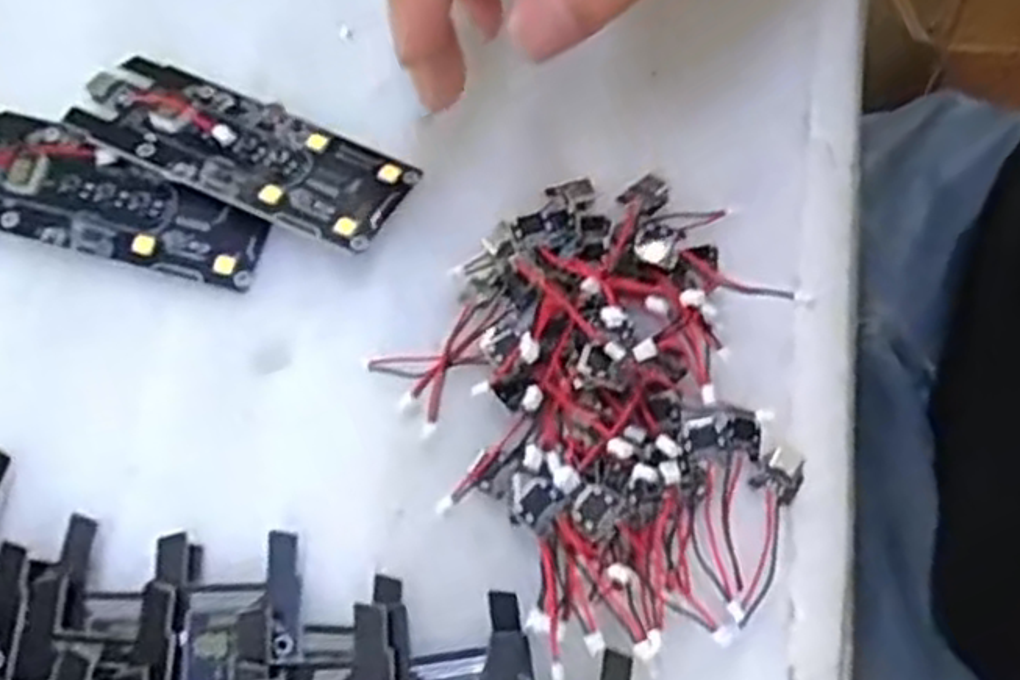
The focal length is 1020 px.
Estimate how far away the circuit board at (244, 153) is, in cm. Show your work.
Edges: (85, 85), (393, 212)
Physical span ~ 9.8 cm
Span in pixels = sqrt((393 - 85)**2 + (212 - 85)**2) = 333 px
Distance from the camera = focal length * physical span / span in pixels = 1020 * 9.8 / 333 = 30.0 cm
